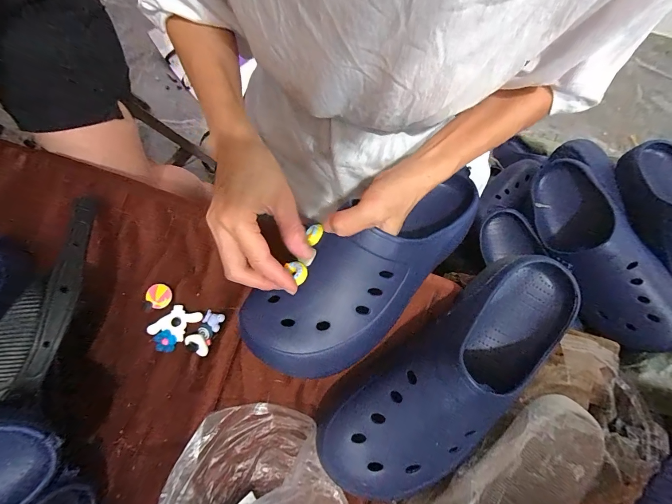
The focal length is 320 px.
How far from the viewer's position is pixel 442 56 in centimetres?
23.7

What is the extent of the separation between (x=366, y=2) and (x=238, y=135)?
140mm

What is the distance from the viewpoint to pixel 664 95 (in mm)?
1222

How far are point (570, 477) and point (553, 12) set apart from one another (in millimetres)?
371

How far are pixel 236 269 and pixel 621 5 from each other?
0.315 m

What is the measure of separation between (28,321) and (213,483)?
0.234 metres

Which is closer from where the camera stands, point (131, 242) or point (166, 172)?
point (131, 242)

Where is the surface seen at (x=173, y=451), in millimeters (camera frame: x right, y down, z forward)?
(-178, 219, 357)

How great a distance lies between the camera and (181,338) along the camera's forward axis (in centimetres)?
36.6

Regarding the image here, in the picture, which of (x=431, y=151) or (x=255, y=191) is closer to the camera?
(x=255, y=191)

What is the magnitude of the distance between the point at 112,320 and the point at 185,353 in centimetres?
9.6

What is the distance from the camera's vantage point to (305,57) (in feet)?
0.919

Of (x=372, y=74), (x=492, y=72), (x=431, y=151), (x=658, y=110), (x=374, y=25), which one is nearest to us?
(x=374, y=25)

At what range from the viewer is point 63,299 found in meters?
0.304

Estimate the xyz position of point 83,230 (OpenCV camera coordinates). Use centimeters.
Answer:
(-26.9, -2.3, 34.5)

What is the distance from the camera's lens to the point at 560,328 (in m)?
0.326

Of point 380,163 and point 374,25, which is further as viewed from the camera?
point 380,163

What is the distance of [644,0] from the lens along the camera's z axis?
0.190 meters

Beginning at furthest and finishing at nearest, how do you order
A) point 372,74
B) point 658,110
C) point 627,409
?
point 658,110 → point 627,409 → point 372,74

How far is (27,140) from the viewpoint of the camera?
1.133m

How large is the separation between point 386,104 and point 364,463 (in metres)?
0.331

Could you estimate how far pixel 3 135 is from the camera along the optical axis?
44.47 inches

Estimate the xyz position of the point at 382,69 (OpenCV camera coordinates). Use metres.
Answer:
(0.038, -0.149, 0.266)
